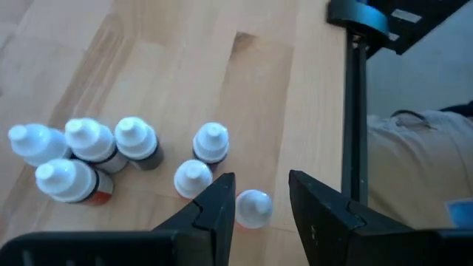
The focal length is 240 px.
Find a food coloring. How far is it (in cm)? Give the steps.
Position in the image: (97, 151)
Endpoints: (86, 162), (105, 126)
Size in the image = √((105 − 86)² + (162 − 126)²) = 41 px
Real size ≈ 1.8 cm
Distance = focal length × real size ÷ size in the image = 240 × 1.8 ÷ 41 = 10.5 cm
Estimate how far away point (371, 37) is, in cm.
21.1
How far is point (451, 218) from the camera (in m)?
0.40
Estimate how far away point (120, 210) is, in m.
0.13
